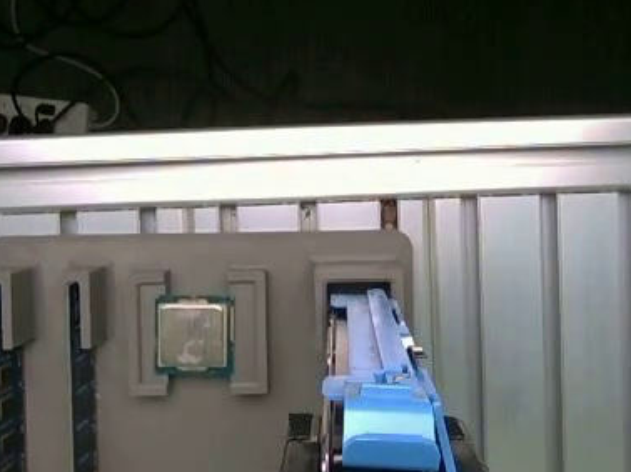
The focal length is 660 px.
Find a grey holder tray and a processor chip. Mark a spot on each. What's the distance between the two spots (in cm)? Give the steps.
Grey holder tray: pixel (284, 256), depth: about 32.0 cm
Processor chip: pixel (194, 336), depth: about 30.8 cm
Difference in the image plane: about 5.5 cm
Depth difference = 32.0 - 30.8 = 1.2 cm
Total distance = sqrt(difference in the image plane^2 + depth difference^2) = sqrt(5.5^2 + 1.2^2) = 5.6 cm
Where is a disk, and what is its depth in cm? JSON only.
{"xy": [371, 339], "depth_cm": 18.8}
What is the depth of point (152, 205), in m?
0.328
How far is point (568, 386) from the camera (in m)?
0.334
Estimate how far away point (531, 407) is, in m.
0.334
